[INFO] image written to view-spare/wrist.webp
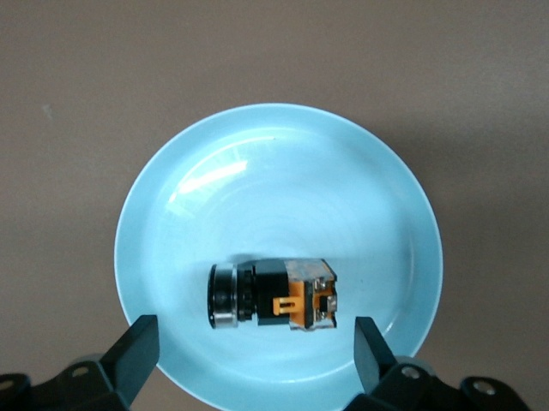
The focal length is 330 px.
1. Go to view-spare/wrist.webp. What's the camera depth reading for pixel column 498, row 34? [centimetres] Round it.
18
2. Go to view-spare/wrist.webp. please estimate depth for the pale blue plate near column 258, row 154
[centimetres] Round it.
19
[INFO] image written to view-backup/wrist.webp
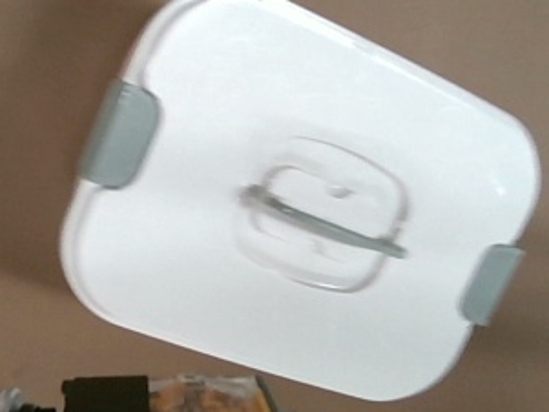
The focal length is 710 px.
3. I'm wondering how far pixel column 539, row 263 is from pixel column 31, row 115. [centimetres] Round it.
54
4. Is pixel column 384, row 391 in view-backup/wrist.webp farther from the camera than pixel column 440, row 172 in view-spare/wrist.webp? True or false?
True.
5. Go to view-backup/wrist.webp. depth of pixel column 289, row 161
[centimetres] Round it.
48
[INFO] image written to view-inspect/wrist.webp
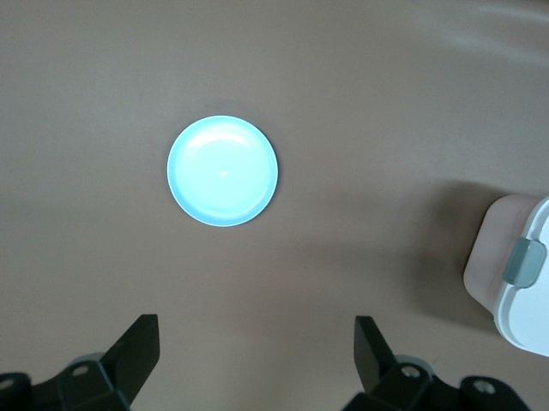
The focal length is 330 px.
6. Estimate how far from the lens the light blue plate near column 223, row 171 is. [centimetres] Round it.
57
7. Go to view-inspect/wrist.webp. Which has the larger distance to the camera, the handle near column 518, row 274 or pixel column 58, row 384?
handle near column 518, row 274
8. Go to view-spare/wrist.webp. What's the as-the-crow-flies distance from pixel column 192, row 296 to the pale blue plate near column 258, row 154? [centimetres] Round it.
10
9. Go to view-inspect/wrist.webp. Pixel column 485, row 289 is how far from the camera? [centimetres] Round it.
52
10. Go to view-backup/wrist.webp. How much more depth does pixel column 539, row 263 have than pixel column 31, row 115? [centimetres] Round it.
25
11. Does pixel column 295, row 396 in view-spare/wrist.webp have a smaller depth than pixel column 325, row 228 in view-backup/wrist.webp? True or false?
True.
